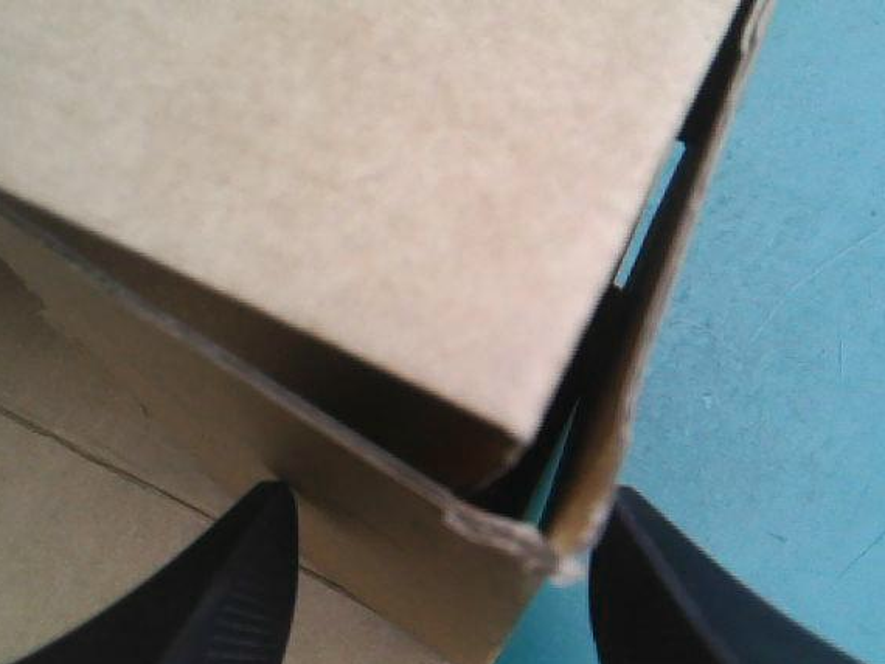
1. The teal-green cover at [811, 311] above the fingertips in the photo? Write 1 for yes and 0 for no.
1.
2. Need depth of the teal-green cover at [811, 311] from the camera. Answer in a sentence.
It's about 26.7 cm away.
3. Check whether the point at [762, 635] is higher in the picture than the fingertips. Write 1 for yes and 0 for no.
0.
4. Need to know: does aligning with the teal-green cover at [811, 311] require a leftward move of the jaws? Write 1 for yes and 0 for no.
0
